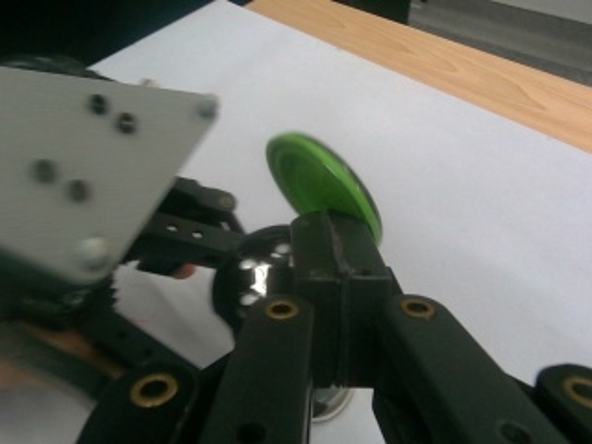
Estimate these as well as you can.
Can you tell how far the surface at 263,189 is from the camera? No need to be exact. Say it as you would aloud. two hundred eighty-one millimetres
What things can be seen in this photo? There are black gripper fingers, a round green lid, a shiny dark rounded object, a grey metal plate with bolts, and a white surface with a wooden edge.
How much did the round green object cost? Can't tell from the photo.
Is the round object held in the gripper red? No, it is green.
